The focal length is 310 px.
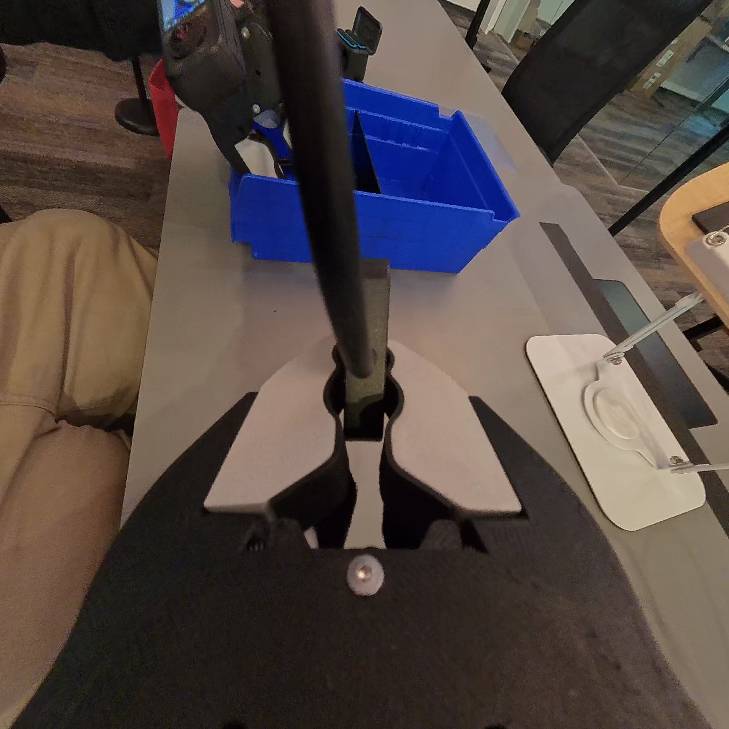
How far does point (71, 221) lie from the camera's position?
306mm

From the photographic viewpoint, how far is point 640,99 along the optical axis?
4144mm

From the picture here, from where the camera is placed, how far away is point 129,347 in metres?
0.30

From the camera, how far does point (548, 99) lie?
3.239 feet

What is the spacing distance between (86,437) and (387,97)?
1.640ft

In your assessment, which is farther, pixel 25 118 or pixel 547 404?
pixel 25 118

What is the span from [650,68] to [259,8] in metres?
6.36

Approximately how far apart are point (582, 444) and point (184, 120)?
640 millimetres

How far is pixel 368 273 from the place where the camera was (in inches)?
4.04

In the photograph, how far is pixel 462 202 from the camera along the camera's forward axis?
40.5 centimetres

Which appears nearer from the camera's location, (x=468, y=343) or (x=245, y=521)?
(x=245, y=521)

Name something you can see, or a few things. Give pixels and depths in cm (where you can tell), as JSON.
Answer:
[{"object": "bin", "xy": [394, 232], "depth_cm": 32.4}, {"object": "black switch box", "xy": [374, 316]}, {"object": "red container", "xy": [161, 98], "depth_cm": 112.4}, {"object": "table", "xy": [237, 316], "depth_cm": 29.8}, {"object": "metal stand", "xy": [591, 414], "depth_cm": 35.5}, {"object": "thick black cable", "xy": [316, 157]}]

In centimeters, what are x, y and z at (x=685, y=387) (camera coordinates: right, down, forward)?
(46.3, 3.3, 44.1)

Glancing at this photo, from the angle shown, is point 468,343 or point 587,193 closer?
point 468,343

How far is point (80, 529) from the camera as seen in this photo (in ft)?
0.73

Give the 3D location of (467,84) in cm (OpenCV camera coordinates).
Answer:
(27.0, -73.3, 80.0)

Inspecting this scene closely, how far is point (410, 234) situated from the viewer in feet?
1.09

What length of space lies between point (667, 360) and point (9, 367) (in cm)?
76.2
